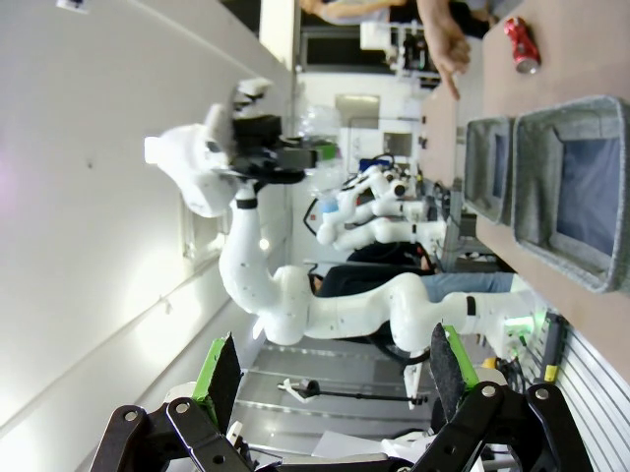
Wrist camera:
[request] Which is nearer in depth, the spot at pixel (350,368) or the spot at pixel (208,271)?
[reply] I'd say the spot at pixel (208,271).
[request] Which is nearer in depth, the spot at pixel (576,60) or the spot at pixel (35,115)?
[reply] I'd say the spot at pixel (576,60).
[request] Which is nearer in depth, the spot at pixel (292,442) or the spot at pixel (282,170)?
[reply] I'd say the spot at pixel (282,170).
[request] Does the gap between the lens and the spot at pixel (559,416) exceed 0.49 ft? (Y/N)
[reply] N
